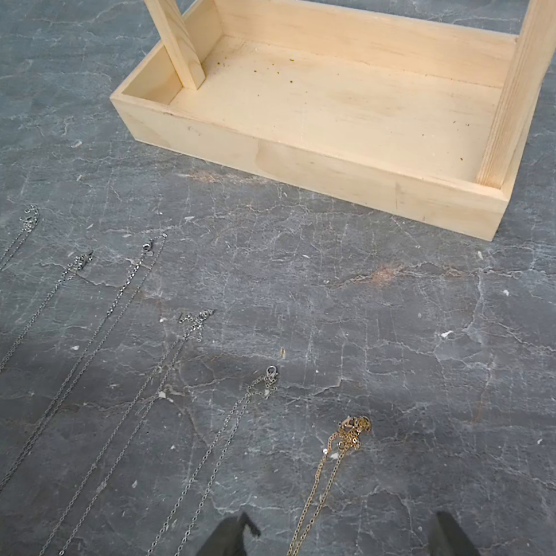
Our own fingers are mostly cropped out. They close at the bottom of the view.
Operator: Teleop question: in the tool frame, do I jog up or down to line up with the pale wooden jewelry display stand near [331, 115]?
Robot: The gripper should go up.
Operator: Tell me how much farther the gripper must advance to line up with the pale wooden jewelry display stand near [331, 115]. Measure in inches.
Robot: Still 12.0 inches.
